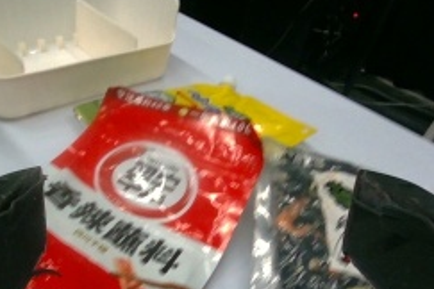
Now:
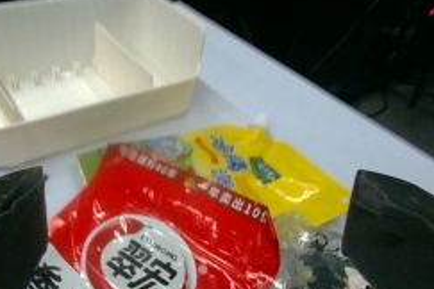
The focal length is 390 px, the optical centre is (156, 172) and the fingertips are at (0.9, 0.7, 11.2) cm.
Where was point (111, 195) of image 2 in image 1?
[115, 128]
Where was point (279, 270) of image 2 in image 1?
[262, 171]
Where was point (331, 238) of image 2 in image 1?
[299, 152]
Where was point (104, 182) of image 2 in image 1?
[107, 118]
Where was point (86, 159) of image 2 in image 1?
[84, 109]
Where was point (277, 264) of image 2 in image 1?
[260, 168]
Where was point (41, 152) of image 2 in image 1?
[43, 105]
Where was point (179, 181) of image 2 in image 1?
[174, 112]
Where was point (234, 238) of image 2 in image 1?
[226, 152]
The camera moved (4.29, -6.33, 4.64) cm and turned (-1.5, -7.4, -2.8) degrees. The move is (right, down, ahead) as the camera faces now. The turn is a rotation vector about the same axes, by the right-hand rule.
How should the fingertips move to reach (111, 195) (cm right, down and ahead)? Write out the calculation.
Same point in image 1: (115, 128)
Lens distortion: small
Corrected for the turn = (115, 128) rotated by (1.5, 7.4, 2.8) degrees = (168, 117)
Parallax in y = 117 - 195 = -78 px
Pixels from centre = 117 - 172 = -55 px
Depth = (focal length * move down - pixels from centre * move ahead) / parallax = (390 * (-6.33) - (-55) * 4.64) / (-78) = (-2468.7 - (-255.2)) / (-78) = -2213.5 / (-78) = 28.4 cm
Right of the camera = (x - centre x) * depth / focal length = (111 - 156) * 28.4 / 390 = -3.3 cm
Down from the camera = (y - centre y) * depth / focal length = (195 - 172) * 28.4 / 390 = 1.7 cm
From the fingertips = (right, down, depth) - fingertips = (-3.3, 1.7, 28.4) - (0.9, 0.7, 11.2) = (-4.2, 1.0, 17.2) cm
If I closed now, would that point be between the fingertips? no
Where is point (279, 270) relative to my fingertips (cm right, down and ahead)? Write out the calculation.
Same point in image 1: (262, 171)
Lens distortion: small
Corrected for the turn = (262, 171) rotated by (1.5, 7.4, 2.8) degrees = (319, 167)
Parallax in y = 167 - 270 = -103 px
Pixels from centre = 167 - 172 = -5 px
Depth = (focal length * move down - pixels from centre * move ahead) / parallax = (390 * (-6.33) - (-5) * 4.64) / (-103) = (-2468.7 - (-23.2)) / (-103) = -2445.5 / (-103) = 23.7 cm
Right of the camera = (x - centre x) * depth / focal length = (279 - 156) * 23.7 / 390 = 7.5 cm
Down from the camera = (y - centre y) * depth / focal length = (270 - 172) * 23.7 / 390 = 6.0 cm
From the fingertips = (right, down, depth) - fingertips = (7.5, 6.0, 23.7) - (0.9, 0.7, 11.2) = (6.6, 5.3, 12.5) cm
If I closed now, would that point be between the fingertips? no
